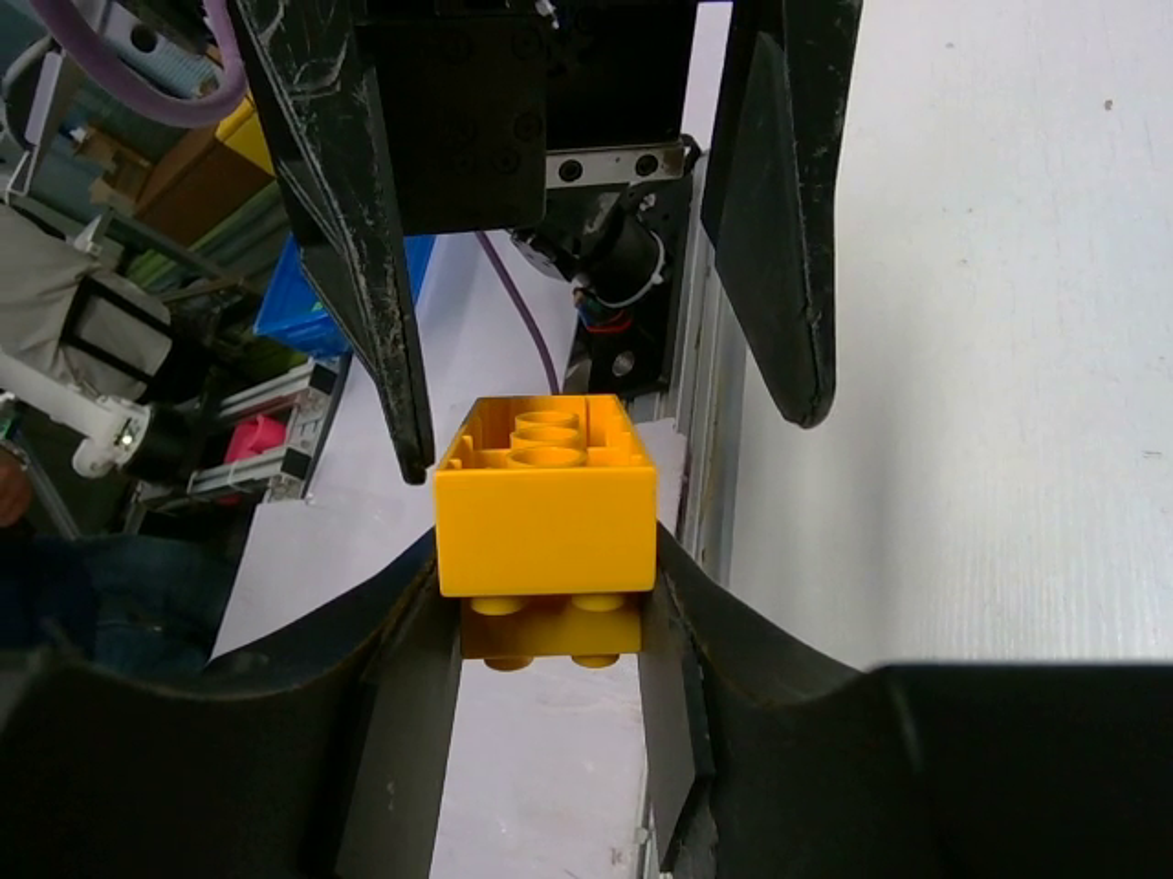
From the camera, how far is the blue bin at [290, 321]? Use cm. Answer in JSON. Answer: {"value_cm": 81.4}
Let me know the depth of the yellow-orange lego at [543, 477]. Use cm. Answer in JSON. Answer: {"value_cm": 10.1}
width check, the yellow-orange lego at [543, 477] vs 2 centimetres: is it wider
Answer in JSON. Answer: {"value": true}
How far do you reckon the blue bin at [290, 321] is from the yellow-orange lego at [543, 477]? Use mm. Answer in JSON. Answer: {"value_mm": 800}
